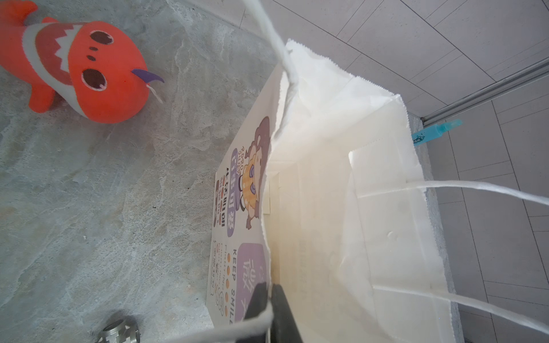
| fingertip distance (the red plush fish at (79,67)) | 12 inches |
